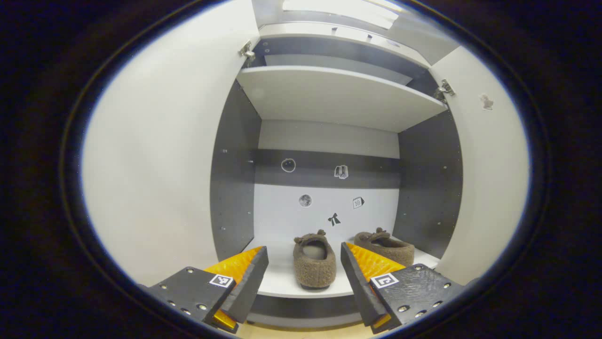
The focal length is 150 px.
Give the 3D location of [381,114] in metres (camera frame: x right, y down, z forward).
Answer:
(0.215, -0.181, 0.340)

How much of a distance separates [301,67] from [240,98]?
0.15 m

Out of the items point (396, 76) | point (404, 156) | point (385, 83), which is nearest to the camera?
point (385, 83)

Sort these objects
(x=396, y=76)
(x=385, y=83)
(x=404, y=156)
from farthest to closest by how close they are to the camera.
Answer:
(x=404, y=156)
(x=396, y=76)
(x=385, y=83)

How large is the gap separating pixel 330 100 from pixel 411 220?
0.47m

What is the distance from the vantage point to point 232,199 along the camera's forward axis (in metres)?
0.29

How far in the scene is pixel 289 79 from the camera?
250 millimetres

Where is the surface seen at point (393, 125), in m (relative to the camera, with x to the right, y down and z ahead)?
(0.300, -0.175, 0.408)

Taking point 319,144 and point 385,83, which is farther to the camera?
point 319,144

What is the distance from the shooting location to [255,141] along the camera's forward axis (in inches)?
16.69

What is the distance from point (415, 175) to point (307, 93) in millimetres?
415

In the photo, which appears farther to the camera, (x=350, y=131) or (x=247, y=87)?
(x=350, y=131)

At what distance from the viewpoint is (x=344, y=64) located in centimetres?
32.0

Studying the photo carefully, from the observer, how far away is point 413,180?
38.7 cm

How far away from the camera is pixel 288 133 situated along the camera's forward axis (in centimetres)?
46.7

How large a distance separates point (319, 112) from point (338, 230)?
40.7 cm

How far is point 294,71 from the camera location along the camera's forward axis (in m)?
0.23

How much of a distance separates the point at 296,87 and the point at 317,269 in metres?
0.40

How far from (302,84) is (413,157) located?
411mm

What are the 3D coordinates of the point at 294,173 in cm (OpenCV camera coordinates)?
(-2.4, 0.2, 46.0)

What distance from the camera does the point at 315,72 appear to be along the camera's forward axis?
0.734ft

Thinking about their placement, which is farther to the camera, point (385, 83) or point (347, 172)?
point (347, 172)

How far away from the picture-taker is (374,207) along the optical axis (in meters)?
0.44
